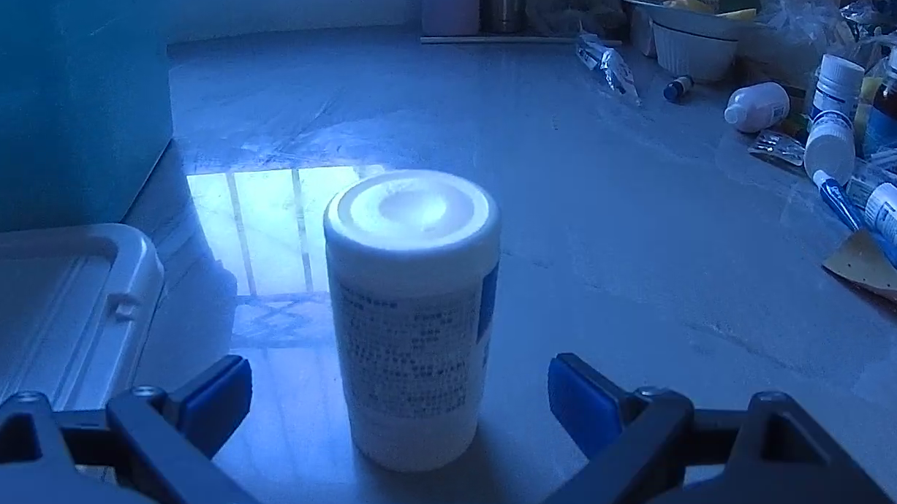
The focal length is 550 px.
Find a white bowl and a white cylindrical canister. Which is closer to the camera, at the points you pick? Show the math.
White bowl: pixel (693, 38), depth: about 53.7 cm
White cylindrical canister: pixel (412, 319), depth: about 13.5 cm
Depths: 13.5 < 53.7
Answer: white cylindrical canister
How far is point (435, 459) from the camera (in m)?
0.173
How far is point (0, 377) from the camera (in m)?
0.187
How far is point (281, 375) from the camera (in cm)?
21.7
